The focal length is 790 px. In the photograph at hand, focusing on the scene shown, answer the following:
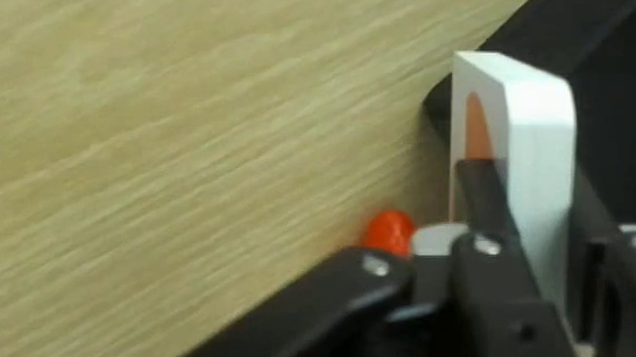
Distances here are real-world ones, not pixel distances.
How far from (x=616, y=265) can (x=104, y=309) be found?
22.3 centimetres

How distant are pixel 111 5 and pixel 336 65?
8.6cm

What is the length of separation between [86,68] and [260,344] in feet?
0.653

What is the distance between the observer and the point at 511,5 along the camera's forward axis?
32.7 centimetres

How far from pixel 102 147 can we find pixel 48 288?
54mm

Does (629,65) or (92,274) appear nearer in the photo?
(92,274)

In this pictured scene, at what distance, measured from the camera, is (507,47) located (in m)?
0.306

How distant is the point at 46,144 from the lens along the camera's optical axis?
282 millimetres

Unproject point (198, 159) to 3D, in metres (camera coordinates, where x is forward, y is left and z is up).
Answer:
(0.301, 0.044, 0.007)

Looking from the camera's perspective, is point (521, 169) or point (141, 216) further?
point (141, 216)

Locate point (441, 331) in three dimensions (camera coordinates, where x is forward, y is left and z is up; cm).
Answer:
(12.3, -1.9, -2.4)

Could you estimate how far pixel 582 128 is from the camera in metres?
0.347

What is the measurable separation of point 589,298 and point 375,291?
0.149ft

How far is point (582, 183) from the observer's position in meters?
0.152

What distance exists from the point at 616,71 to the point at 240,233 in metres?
0.182

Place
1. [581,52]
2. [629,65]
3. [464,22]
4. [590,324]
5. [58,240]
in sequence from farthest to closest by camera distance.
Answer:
1. [629,65]
2. [464,22]
3. [58,240]
4. [581,52]
5. [590,324]

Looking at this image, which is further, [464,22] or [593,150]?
[593,150]

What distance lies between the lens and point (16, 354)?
29.7cm

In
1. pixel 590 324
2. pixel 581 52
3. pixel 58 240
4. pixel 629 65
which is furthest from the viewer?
pixel 629 65

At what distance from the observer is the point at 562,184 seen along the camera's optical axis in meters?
0.150

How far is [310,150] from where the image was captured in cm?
31.4

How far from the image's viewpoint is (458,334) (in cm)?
11.7

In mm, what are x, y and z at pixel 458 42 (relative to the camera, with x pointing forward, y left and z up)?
(323, -59, 57)
